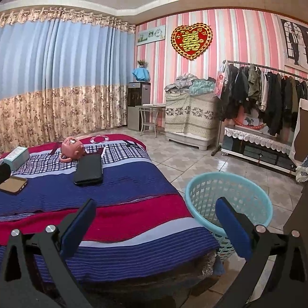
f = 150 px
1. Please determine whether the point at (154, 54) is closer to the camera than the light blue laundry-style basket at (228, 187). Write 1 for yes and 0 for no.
0
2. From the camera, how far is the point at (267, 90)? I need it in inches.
Around 48.2 inches
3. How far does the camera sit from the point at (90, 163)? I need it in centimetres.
Around 41.9 centimetres
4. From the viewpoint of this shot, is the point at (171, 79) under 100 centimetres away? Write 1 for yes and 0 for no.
0
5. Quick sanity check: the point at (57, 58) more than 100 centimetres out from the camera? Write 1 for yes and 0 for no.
1
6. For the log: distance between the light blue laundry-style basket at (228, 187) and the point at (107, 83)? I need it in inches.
Around 114.0 inches
